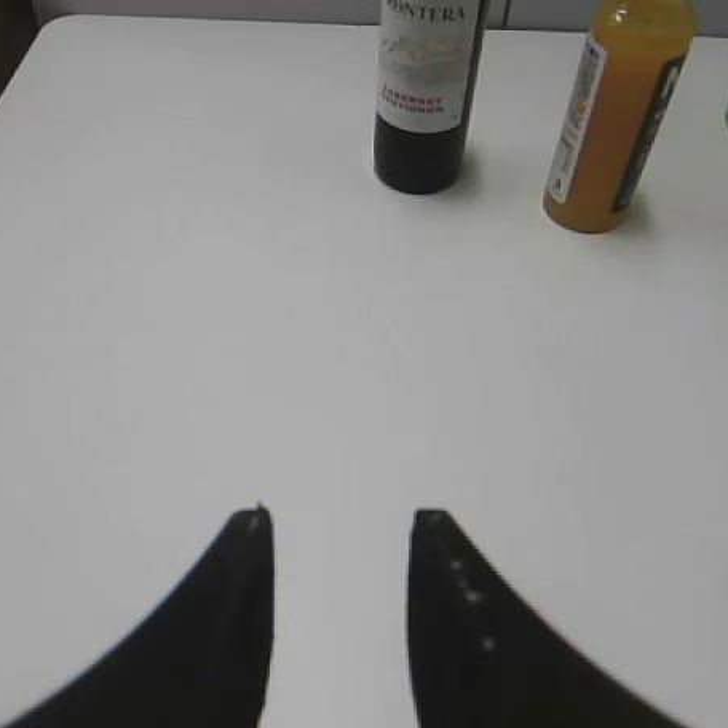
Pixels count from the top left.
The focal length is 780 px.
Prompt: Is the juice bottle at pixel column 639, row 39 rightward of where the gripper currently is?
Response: yes

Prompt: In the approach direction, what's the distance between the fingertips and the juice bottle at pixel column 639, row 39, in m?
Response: 0.312

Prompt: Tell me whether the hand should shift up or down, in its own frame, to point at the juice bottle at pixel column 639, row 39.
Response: up

